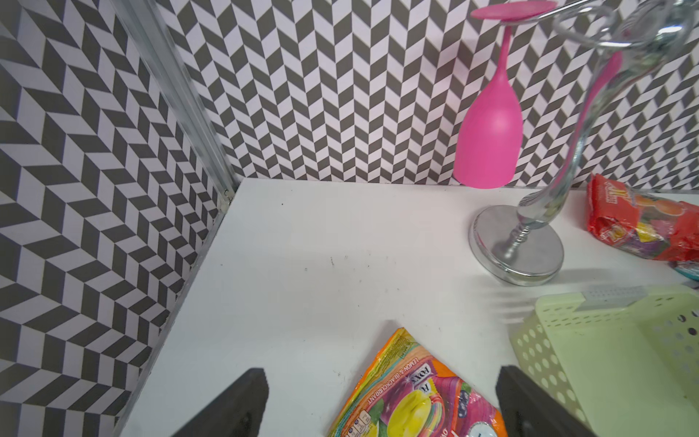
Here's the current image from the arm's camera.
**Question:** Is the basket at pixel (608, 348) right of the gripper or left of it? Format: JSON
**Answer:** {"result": "right"}

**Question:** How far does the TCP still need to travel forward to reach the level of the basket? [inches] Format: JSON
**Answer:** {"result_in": 6}

